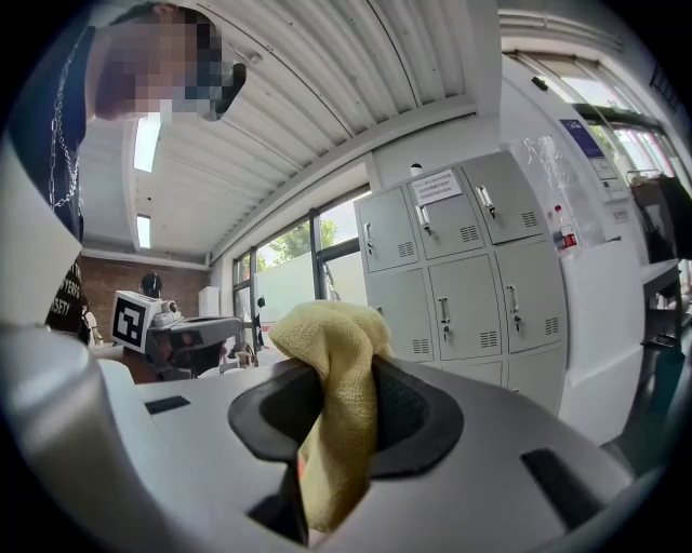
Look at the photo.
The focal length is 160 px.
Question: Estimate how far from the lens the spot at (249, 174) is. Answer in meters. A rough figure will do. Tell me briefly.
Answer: The estimated depth of the spot at (249, 174) from the camera is 1.68 meters.

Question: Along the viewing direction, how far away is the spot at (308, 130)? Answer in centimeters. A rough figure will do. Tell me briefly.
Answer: The distance between the lens and the spot at (308, 130) is 130 centimeters.

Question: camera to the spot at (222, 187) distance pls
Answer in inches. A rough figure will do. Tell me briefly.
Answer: The spot at (222, 187) sits 69 inches from the camera.

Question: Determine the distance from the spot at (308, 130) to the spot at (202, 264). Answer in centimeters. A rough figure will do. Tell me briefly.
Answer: Measured in 3D, the distance from the spot at (308, 130) to the spot at (202, 264) is 437 centimeters.

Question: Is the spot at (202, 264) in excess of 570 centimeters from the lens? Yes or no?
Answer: no

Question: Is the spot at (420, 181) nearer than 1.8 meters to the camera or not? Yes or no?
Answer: yes

